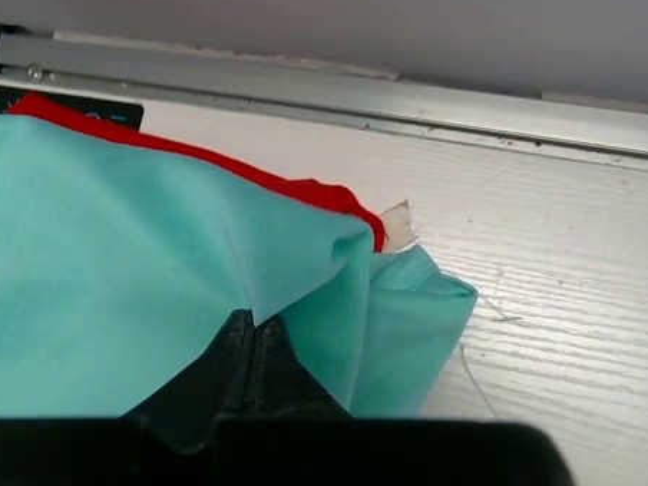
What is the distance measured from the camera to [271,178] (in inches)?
11.71

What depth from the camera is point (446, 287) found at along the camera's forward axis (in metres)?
0.226

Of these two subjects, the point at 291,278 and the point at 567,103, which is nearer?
the point at 291,278

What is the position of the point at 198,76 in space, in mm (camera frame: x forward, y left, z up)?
(342, 77, 102)

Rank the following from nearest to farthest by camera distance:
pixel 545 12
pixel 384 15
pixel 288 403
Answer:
pixel 288 403 → pixel 545 12 → pixel 384 15

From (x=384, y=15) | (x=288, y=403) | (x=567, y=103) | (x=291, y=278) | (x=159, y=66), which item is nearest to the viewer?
(x=288, y=403)

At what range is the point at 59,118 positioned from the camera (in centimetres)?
30.5

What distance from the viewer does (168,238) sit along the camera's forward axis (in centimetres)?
17.9

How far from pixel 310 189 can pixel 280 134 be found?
46mm

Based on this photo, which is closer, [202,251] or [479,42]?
[202,251]

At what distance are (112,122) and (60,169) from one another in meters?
0.132

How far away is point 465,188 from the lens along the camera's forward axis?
0.940 feet

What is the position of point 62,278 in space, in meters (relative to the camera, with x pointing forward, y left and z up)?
(0.186, 0.090, -0.012)

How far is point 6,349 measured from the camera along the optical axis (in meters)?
0.188

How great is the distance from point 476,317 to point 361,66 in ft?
0.497

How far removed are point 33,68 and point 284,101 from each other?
179 millimetres

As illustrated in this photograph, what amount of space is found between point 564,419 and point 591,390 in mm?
18

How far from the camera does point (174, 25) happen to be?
31.6cm

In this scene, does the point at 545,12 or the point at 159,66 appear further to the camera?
the point at 159,66

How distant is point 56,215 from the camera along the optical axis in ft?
0.623

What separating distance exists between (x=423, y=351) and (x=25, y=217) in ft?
0.519

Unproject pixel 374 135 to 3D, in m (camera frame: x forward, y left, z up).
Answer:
(0.300, -0.026, 0.056)

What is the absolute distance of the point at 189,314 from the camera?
0.173 meters
